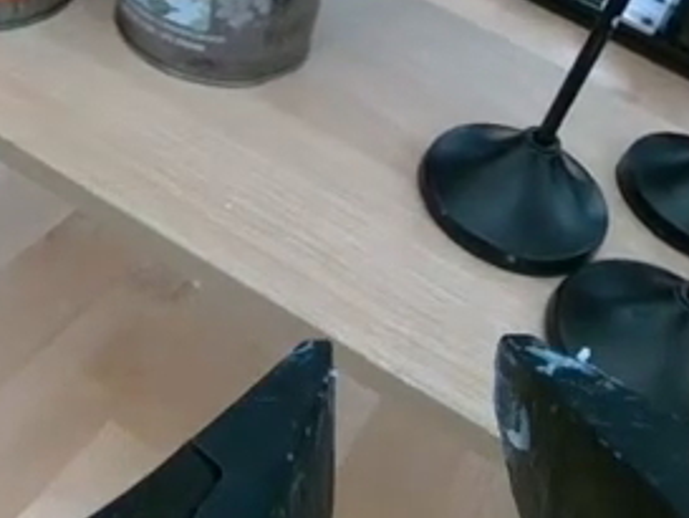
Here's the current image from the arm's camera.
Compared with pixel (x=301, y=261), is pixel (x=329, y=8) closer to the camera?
no
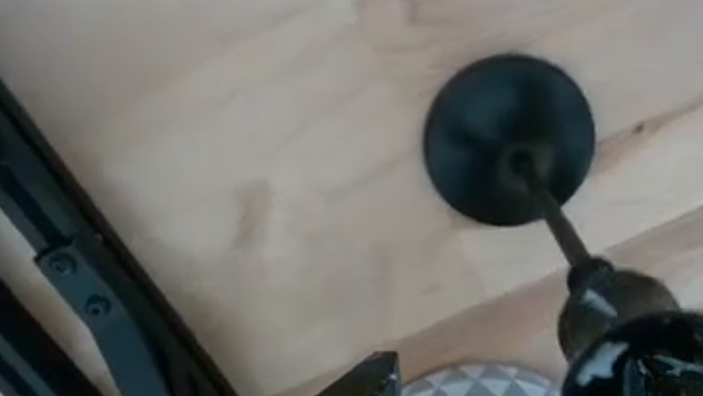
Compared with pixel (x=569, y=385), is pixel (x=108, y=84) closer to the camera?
no
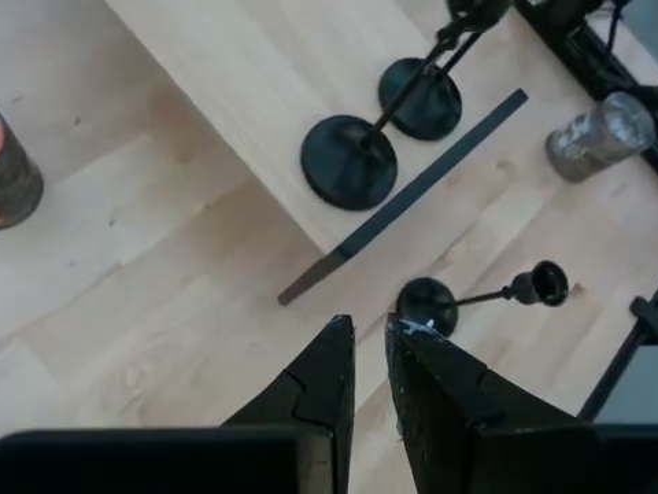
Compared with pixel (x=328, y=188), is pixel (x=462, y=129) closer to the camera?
no
